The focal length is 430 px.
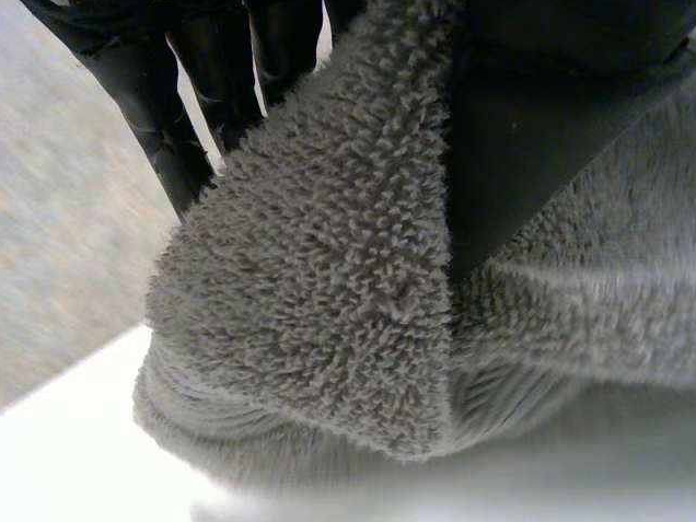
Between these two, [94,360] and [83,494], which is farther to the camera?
[94,360]

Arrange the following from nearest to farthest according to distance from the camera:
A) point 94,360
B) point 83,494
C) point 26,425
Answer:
point 83,494
point 26,425
point 94,360

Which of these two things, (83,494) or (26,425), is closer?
(83,494)

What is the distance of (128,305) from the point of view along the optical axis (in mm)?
515

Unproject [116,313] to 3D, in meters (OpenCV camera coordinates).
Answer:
(-0.276, 0.063, 0.509)

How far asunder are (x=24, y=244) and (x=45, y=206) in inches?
1.79

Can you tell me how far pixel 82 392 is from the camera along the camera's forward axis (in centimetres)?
41.9

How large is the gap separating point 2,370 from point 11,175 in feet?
0.682

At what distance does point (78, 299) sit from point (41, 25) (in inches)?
11.26

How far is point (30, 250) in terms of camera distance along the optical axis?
1.492 feet

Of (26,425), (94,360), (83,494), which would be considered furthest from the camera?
(94,360)

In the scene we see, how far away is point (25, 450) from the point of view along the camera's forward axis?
361 mm

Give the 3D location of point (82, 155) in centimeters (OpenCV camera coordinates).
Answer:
(-29.0, -11.5, 46.8)

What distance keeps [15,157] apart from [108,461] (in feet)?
1.087

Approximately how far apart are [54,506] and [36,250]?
286 millimetres

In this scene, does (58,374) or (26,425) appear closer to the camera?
(26,425)

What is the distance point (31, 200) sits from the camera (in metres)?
0.449

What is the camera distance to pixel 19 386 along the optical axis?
0.467 metres

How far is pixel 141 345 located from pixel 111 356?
0.043m

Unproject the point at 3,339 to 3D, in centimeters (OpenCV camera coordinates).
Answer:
(-36.7, 8.4, 45.4)

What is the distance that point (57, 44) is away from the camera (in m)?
0.442

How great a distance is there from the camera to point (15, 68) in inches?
16.80

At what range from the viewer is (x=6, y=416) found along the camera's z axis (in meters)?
0.445
